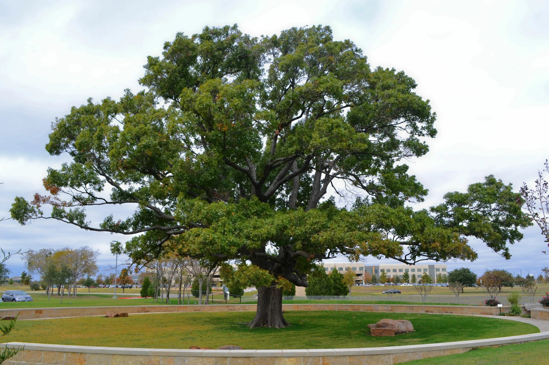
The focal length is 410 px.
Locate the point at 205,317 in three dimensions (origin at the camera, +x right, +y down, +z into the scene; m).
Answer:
(-3.71, 7.26, 21.94)

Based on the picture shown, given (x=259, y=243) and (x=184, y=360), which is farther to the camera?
(x=259, y=243)

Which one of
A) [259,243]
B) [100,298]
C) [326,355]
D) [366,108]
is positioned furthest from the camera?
[100,298]

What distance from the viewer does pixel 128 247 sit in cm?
1841

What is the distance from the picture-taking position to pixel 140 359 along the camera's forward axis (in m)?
9.27

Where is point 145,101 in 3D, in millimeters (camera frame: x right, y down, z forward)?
(-5671, -3547, 17938)

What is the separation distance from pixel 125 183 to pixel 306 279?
9.29 metres

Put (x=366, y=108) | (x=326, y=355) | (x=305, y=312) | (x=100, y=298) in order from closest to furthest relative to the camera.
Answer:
(x=326, y=355) < (x=366, y=108) < (x=305, y=312) < (x=100, y=298)

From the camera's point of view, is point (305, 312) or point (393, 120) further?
point (305, 312)

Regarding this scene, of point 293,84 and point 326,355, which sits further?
point 293,84

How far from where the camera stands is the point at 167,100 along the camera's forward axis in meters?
19.2

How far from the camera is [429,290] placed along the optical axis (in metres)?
40.8

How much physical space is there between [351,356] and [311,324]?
9.58 meters

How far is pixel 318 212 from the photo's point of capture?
48.3 ft

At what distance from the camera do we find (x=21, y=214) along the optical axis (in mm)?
15758

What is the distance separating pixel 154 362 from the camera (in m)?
9.19

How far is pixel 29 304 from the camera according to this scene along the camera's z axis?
3077cm

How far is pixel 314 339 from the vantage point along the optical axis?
45.1ft

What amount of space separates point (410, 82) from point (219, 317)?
15442 millimetres

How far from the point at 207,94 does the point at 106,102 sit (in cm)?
576

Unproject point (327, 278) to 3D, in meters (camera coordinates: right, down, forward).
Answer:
(4.65, 8.39, 35.75)

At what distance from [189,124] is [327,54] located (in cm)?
695

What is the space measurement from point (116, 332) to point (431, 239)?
39.3 ft
